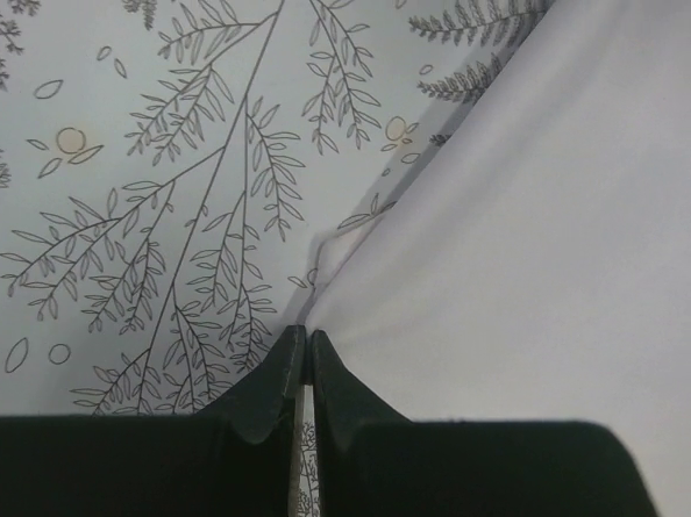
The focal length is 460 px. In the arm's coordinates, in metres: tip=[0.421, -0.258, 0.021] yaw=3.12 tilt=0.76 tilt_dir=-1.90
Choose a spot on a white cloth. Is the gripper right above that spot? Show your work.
White cloth: at (519, 289)
Going straight down, the gripper lands at: (303, 336)
Error right in the image ≈ 0.081 m
Error up in the image ≈ 0.013 m
Image right, in the arm's axes = (cos(yaw), sin(yaw)) = (cos(3.12), sin(3.12)) = (-1.000, 0.022)
Image up, in the arm's axes = (-sin(yaw), cos(yaw)) = (-0.022, -1.000)
Move = error right * image right + error up * image up = 0.081 * (-1.000, 0.022) + 0.013 * (-0.022, -1.000) = (-0.081, -0.011) m
New position = tip + move = (0.421, -0.258) + (-0.081, -0.011) = (0.340, -0.269) m
Distance to move = sqrt((-0.081)^2 + (-0.011)^2) = 0.082 m
Lined up (within 0.02 m)? 0.082 >= 0.02, so no
